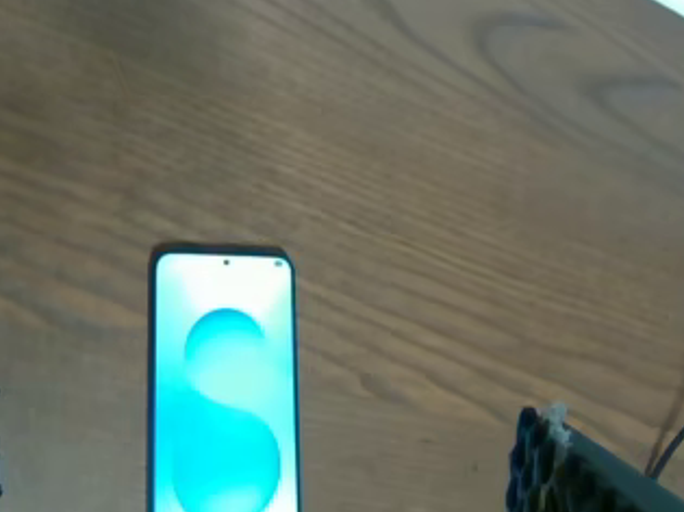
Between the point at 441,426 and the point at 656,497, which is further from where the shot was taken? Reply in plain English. Between the point at 656,497 and the point at 441,426, the more distant from the lens is the point at 441,426.
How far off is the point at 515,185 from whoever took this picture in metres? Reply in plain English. Along the camera's viewing axis, the point at 515,185 is 0.468 m out.
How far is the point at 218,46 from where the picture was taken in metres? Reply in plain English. From the viewpoint of this photo, the point at 218,46 is 0.369 m away.
